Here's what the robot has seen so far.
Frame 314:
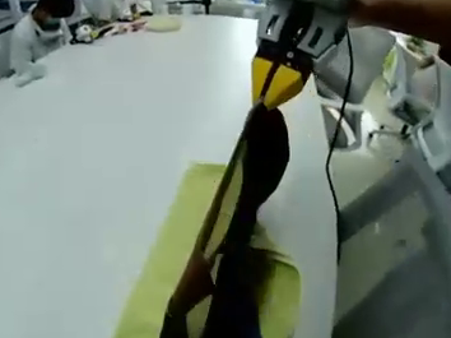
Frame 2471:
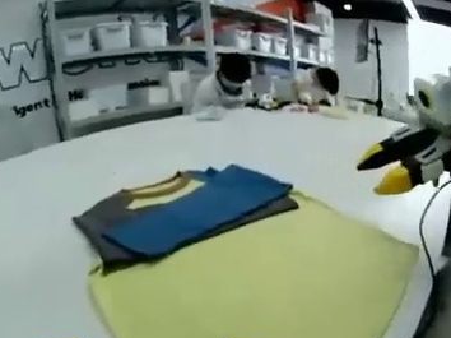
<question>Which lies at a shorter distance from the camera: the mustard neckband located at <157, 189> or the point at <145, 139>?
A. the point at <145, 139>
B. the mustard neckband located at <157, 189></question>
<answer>B. the mustard neckband located at <157, 189></answer>
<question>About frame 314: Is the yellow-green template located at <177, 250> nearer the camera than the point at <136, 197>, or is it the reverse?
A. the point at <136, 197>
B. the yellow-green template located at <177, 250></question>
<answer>B. the yellow-green template located at <177, 250></answer>
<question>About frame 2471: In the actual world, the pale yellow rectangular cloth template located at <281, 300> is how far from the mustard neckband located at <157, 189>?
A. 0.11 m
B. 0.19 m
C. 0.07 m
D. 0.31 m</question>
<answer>D. 0.31 m</answer>
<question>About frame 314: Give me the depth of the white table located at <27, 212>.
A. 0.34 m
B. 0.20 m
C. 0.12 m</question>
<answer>A. 0.34 m</answer>
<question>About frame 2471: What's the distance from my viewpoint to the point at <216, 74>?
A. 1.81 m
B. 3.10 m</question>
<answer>A. 1.81 m</answer>
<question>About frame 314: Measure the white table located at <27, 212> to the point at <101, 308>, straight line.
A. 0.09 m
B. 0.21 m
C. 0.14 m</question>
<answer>B. 0.21 m</answer>
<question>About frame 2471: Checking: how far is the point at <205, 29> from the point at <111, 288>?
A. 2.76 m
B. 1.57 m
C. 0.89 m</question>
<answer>A. 2.76 m</answer>
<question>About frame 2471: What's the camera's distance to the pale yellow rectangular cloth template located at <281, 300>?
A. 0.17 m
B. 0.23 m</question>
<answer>B. 0.23 m</answer>
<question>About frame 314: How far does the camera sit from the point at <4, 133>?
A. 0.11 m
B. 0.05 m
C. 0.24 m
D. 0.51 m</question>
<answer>D. 0.51 m</answer>
